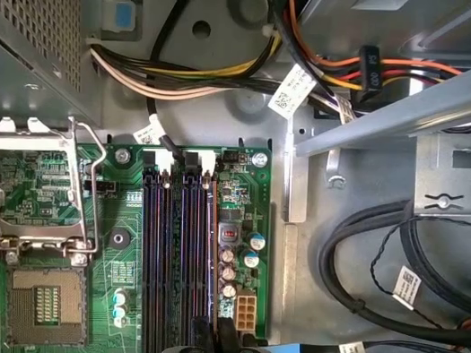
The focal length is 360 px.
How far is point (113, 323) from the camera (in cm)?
19.2
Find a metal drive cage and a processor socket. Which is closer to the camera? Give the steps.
Metal drive cage: pixel (386, 125), depth: about 10.8 cm
Processor socket: pixel (46, 305), depth: about 18.9 cm
Compare the depths: 10.8 < 18.9
Closer: metal drive cage
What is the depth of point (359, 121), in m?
0.124
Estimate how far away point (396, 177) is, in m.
0.204
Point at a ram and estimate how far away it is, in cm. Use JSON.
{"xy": [213, 270], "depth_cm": 18.1}
